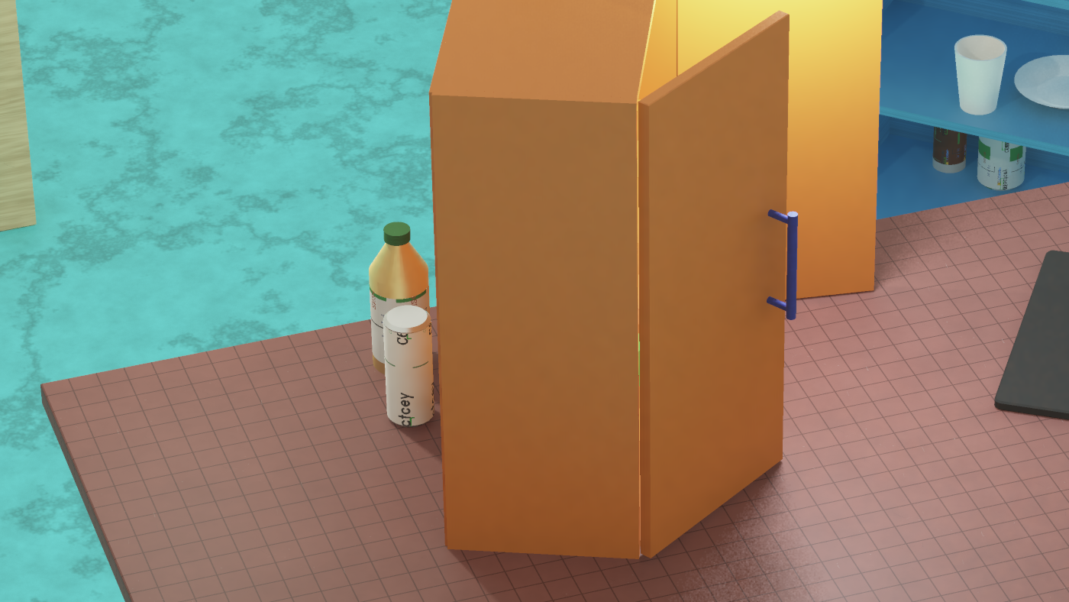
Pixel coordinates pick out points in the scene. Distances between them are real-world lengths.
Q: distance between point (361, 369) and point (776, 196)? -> My estimate is 0.61 m.
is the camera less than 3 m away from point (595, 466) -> No
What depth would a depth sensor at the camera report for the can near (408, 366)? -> The can near (408, 366) sits about 4.97 m away.
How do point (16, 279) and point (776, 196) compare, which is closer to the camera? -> Point (776, 196) is in front.
